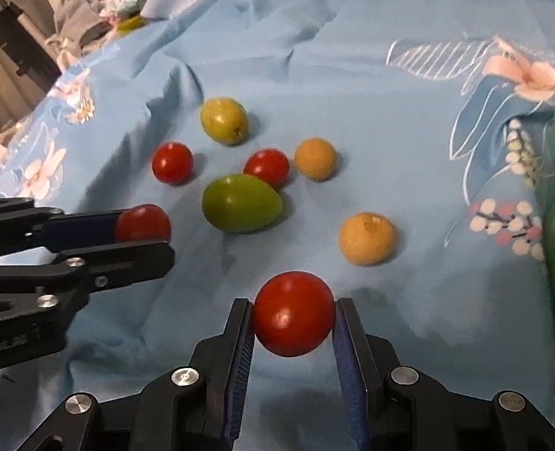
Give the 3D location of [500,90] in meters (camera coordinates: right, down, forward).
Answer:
(0.142, -0.086, 0.186)

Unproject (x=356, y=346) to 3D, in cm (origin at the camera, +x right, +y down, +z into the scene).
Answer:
(2.1, 3.3, 9.2)

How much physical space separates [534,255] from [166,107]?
0.298m

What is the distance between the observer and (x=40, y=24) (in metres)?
1.115

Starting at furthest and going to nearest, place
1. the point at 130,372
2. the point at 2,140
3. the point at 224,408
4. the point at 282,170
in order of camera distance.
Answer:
1. the point at 2,140
2. the point at 282,170
3. the point at 130,372
4. the point at 224,408

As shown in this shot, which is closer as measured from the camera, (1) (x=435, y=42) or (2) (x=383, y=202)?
(2) (x=383, y=202)

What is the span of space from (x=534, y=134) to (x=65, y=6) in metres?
0.878

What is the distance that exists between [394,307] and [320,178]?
96mm

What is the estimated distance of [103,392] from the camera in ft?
0.443

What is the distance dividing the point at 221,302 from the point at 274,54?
217 millimetres

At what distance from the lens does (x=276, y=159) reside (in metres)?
0.220

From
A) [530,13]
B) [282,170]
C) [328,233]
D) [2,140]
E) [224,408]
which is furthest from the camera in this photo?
[2,140]

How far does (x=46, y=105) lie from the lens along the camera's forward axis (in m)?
0.412

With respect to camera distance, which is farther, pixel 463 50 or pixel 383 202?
pixel 463 50

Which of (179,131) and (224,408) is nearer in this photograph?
(224,408)

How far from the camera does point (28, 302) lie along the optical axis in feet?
0.304

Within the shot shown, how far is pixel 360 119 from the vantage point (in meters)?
0.248

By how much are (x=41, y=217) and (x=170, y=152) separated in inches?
4.65

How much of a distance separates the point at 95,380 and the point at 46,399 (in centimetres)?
4.4

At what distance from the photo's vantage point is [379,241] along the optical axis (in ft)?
0.543

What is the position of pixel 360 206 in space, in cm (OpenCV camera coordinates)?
(4.8, -1.1, 20.4)

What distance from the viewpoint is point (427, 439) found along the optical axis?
0.186 feet

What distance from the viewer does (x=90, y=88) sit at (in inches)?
15.35
